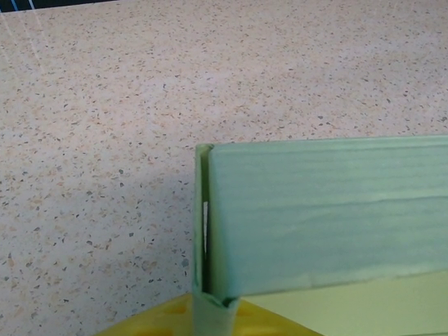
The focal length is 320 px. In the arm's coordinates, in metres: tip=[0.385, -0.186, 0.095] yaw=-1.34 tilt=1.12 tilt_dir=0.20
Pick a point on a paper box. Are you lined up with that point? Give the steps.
Paper box: pixel (336, 212)
Where the gripper would land if it went straight down: (209, 312)
Error right in the image ≈ 0.020 m
Error up in the image ≈ 0.002 m
Image right, in the arm's axes = (cos(yaw), sin(yaw)) = (cos(-1.34), sin(-1.34)) = (0.229, -0.973)
Image up, in the arm's axes = (-sin(yaw), cos(yaw)) = (0.973, 0.229)
Move = error right * image right + error up * image up = 0.020 * (0.229, -0.973) + 0.002 * (0.973, 0.229) = (0.007, -0.019) m
Goal = tip + move = (0.385, -0.186) + (0.007, -0.019) = (0.392, -0.205) m
Length of the move = sqrt(0.007^2 + (-0.019)^2) = 0.02025 m
Lined up (within 0.02 m)? 0.02025 >= 0.02, so no
